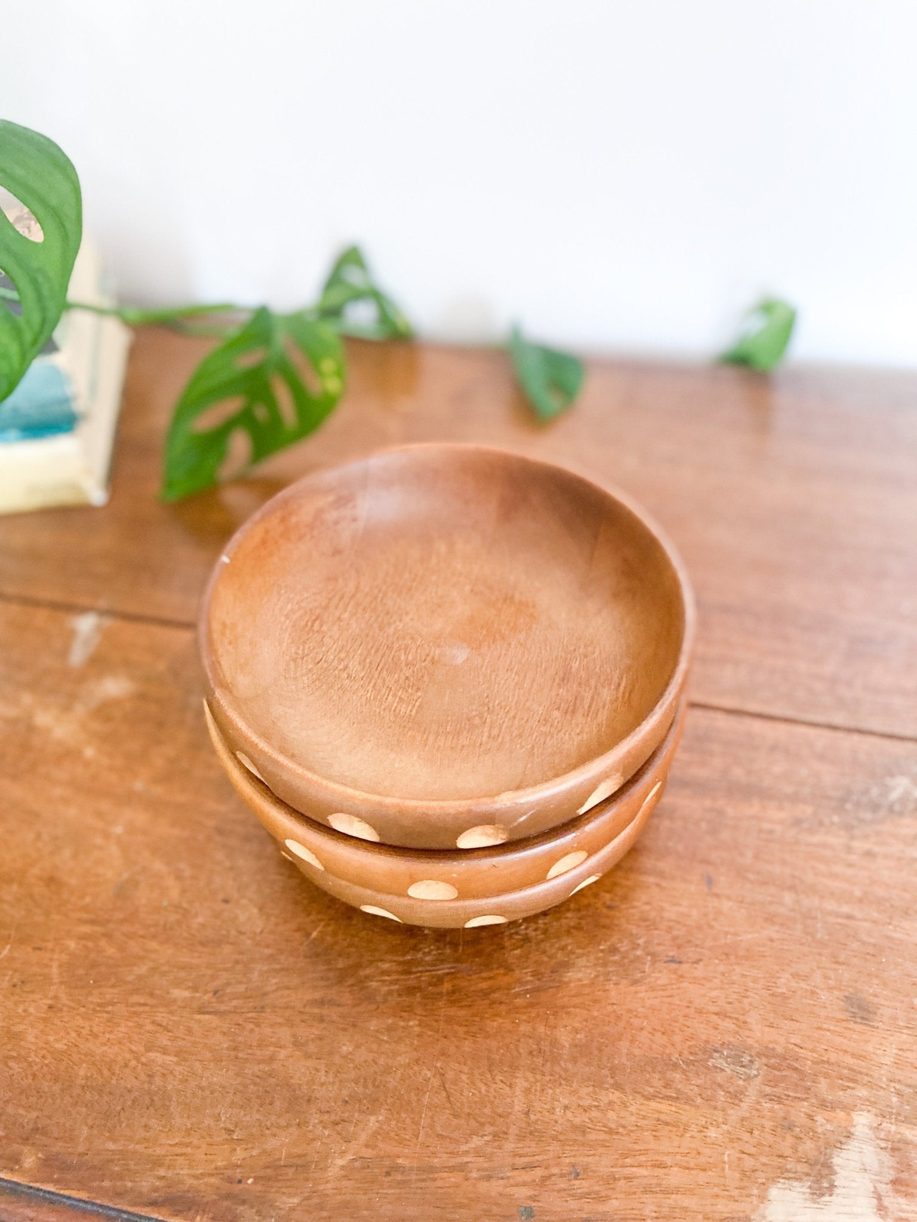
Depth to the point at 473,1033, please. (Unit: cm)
Around 41 centimeters.
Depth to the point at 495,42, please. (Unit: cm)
Around 57 centimeters.
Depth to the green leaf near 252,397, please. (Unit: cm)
Around 57 centimeters.
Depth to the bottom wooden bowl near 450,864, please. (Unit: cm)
Around 38 centimeters.
